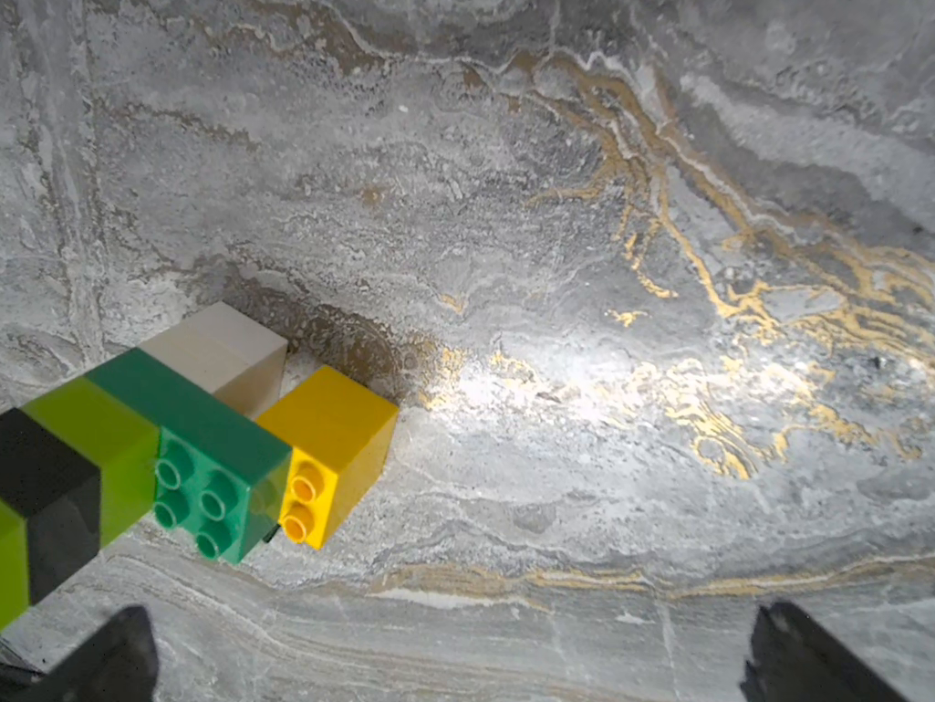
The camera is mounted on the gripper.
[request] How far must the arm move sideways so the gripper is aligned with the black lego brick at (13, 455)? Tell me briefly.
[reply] About 4.5 in left, I think.
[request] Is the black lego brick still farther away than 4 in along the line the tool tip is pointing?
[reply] Nope.
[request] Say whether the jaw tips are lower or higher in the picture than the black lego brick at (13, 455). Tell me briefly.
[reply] The jaw tips are lower in the picture.
